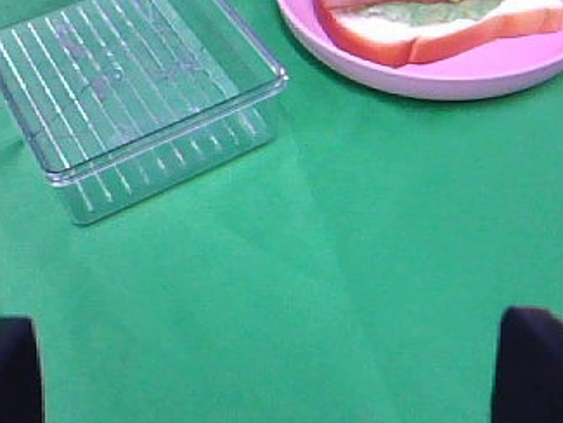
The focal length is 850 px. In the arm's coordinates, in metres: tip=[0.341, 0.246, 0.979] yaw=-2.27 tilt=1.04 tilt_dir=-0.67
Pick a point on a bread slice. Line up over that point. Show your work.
Bread slice: at (530, 11)
Where the gripper would land: below the image
Offset right in the image ≈ 0.151 m
Offset up in the image ≈ 0.329 m
Image right, in the arm's axes = (cos(yaw), sin(yaw)) = (cos(-2.27), sin(-2.27)) = (-0.644, -0.765)
Image up, in the arm's axes = (-sin(yaw), cos(yaw)) = (0.765, -0.644)
Move = offset right × image right + offset up × image up = 0.151 × (-0.644, -0.765) + 0.329 × (0.765, -0.644) = (0.154, -0.327) m
Target = tip + move = (0.341, 0.246) + (0.154, -0.327) = (0.495, -0.081) m
Distance to move = √(0.154² + (-0.327)²) = 0.361 m
Lined up before moving (within 0.02 m)? 0.361 ≥ 0.02, so no
